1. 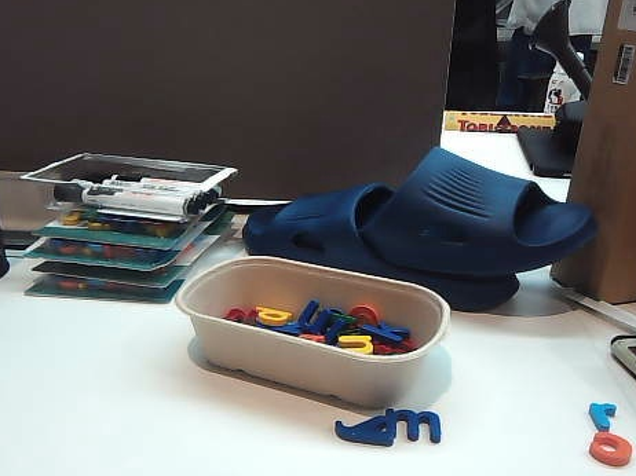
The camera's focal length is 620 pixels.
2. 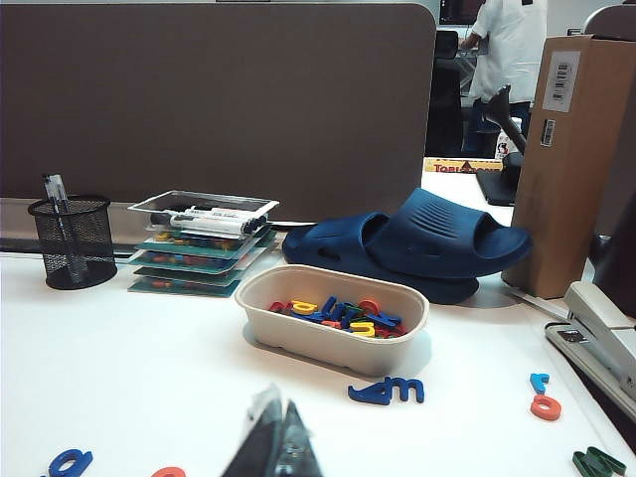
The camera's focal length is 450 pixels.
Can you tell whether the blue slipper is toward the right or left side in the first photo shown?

right

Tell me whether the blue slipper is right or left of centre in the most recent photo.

right

